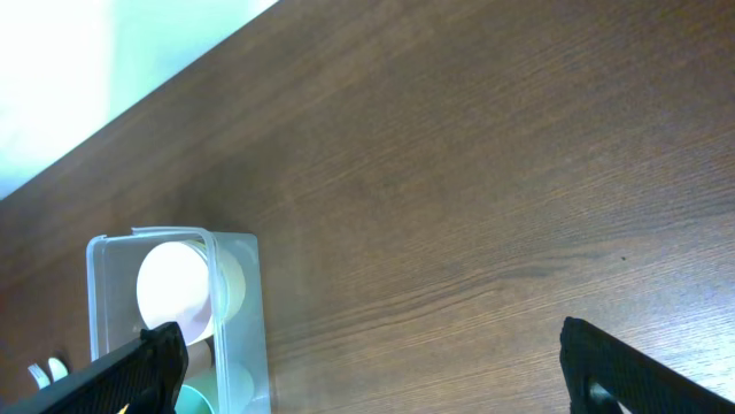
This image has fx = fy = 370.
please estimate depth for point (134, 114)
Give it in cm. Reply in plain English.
The range from the camera to point (134, 114) is 55.2 cm.
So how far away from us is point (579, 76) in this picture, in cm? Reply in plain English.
The estimated depth of point (579, 76) from the camera is 35.5 cm.
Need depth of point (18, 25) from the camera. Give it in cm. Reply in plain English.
The distance between the lens and point (18, 25) is 37.6 cm.
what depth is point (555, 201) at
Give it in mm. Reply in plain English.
The distance from the camera to point (555, 201) is 359 mm.
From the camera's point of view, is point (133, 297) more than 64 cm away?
Nope
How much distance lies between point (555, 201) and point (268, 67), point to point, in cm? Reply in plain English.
In the real scene, point (555, 201) and point (268, 67) are separated by 37.1 cm, point to point.
